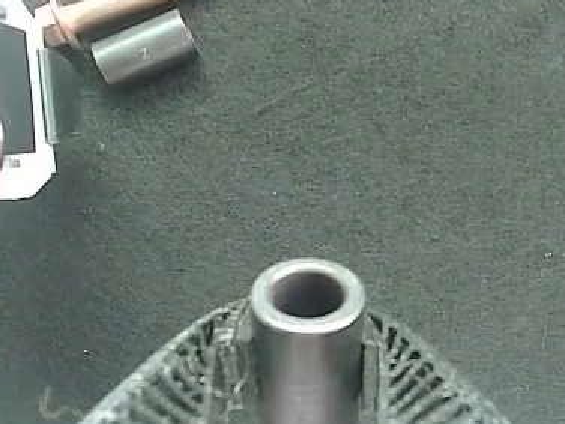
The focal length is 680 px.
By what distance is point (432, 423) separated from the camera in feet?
0.318

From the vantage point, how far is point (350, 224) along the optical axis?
0.262 m

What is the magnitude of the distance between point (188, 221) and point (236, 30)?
75 mm

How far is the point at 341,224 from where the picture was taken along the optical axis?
26.2cm

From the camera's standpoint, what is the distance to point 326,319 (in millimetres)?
114

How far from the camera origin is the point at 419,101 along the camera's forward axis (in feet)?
0.861

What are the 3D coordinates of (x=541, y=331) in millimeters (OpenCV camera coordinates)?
(101, 46, 261)

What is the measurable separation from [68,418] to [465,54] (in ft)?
0.672

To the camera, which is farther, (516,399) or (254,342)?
(516,399)

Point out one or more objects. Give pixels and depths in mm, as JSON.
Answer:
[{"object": "held sleeve", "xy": [305, 388], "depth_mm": 119}]

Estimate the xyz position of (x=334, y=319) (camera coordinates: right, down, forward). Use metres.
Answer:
(0.009, 0.018, 0.114)

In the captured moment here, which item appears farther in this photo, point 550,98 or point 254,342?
point 550,98

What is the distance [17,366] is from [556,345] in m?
0.205

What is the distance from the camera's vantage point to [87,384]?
10.25 inches

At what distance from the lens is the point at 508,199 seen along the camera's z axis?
0.262 meters

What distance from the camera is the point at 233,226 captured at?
0.859ft

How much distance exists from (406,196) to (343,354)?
0.153m
